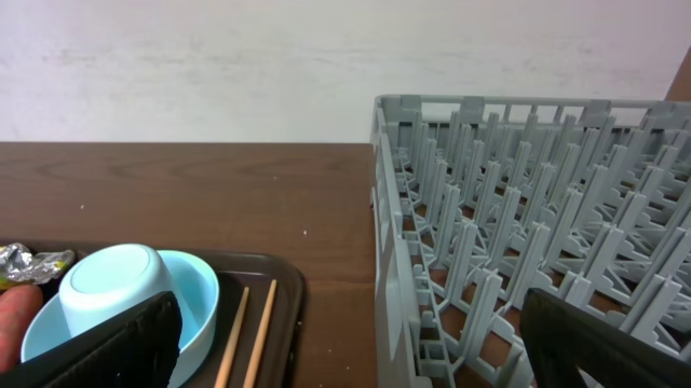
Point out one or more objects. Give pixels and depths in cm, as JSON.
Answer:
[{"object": "rack wall", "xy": [393, 237], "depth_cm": 22.1}]

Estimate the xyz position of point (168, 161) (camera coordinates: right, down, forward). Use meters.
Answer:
(-0.274, -0.050, 0.552)

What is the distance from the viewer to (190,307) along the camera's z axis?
0.899 ft

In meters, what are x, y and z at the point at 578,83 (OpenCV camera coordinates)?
(0.389, -0.180, 0.572)

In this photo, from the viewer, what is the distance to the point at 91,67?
552 mm

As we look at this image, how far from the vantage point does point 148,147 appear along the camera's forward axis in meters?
0.596

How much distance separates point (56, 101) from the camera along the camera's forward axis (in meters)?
0.579

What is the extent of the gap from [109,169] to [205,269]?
358 mm

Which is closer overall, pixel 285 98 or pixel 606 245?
pixel 606 245

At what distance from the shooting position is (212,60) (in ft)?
1.800

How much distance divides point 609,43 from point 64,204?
2.679ft

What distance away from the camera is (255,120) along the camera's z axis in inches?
23.50

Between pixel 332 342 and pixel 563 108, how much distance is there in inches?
18.63

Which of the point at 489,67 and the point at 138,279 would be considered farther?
the point at 489,67

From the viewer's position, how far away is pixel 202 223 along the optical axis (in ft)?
1.350

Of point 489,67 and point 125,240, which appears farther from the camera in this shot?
point 489,67

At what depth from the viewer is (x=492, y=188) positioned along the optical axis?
1.169ft

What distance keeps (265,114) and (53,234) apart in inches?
13.09
